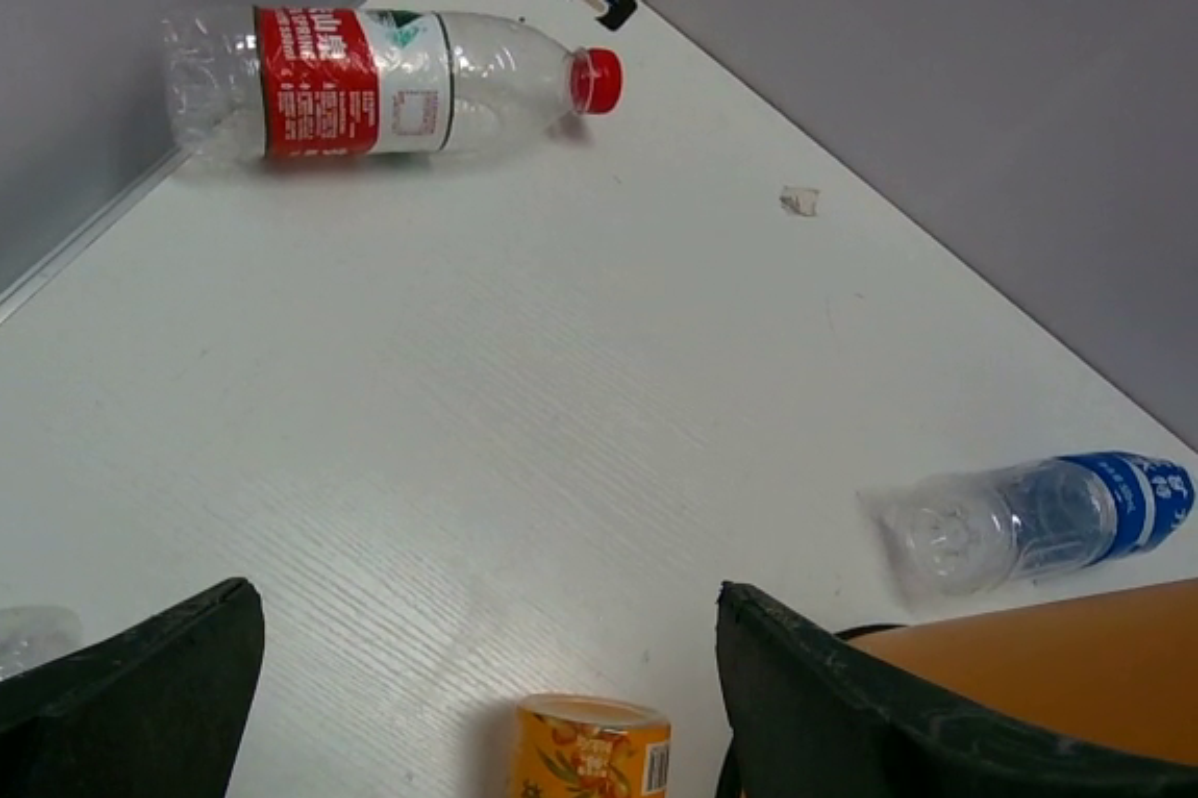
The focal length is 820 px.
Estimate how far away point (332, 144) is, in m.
0.39
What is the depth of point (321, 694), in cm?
34.4
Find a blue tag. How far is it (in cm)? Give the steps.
Location: (1149, 488)
Edge pixels: (1123, 453), (1145, 551)
Span in the image = sqrt((1145 - 1123)**2 + (551 - 453)**2) = 100 px
True span ~ 5.5 cm
Distance = focal length * true span / span in the image = 820 * 5.5 / 100 = 45.1 cm
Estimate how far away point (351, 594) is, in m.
0.36
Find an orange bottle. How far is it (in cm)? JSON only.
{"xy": [594, 755], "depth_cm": 29.7}
